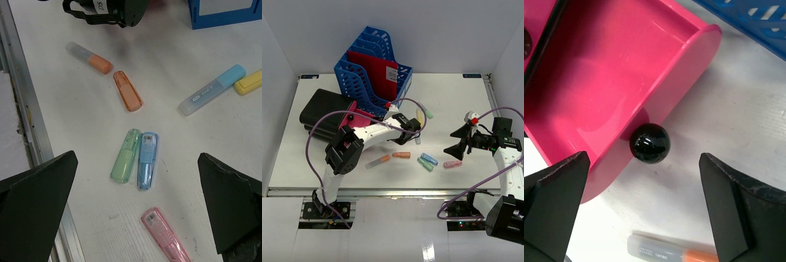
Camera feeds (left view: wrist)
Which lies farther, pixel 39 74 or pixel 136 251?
pixel 39 74

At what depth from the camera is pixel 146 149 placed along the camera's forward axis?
31.3 cm

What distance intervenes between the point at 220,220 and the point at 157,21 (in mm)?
418

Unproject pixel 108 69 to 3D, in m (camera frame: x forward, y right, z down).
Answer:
(0.397, -0.041, -0.112)

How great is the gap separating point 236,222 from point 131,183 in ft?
0.77

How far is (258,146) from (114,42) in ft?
1.06

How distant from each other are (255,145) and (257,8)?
0.798 feet

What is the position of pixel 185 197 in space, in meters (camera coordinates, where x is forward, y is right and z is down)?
(0.287, 0.075, 0.091)

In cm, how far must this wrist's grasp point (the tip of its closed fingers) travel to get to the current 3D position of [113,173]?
17.1

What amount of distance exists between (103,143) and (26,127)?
0.517 feet

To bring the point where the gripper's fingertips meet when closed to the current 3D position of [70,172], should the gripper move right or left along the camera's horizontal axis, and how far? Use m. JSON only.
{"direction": "left", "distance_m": 0.044}

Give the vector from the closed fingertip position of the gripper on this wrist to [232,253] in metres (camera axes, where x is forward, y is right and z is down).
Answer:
(-0.060, 0.041, 0.035)

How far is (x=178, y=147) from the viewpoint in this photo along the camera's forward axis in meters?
0.32

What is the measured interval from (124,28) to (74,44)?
0.360 feet

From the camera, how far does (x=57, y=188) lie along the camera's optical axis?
123 mm

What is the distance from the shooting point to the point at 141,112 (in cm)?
35.5

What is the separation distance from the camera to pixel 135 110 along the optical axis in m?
0.36

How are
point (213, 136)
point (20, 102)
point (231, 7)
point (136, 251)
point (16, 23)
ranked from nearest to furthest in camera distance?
point (136, 251), point (213, 136), point (231, 7), point (20, 102), point (16, 23)

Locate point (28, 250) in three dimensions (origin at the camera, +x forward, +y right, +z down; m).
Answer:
(0.094, -0.044, 0.052)

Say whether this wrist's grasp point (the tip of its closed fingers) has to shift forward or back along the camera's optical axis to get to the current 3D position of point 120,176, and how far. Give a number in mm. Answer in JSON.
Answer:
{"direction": "forward", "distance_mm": 158}

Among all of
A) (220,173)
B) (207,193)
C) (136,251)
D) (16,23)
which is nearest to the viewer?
(220,173)

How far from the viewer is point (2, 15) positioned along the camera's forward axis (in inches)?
22.24

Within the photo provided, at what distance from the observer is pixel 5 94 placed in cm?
44.0

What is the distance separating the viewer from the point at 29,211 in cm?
9.5

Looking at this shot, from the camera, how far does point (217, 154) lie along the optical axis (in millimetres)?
300

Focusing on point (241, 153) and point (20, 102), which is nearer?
point (241, 153)

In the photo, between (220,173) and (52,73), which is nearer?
(220,173)
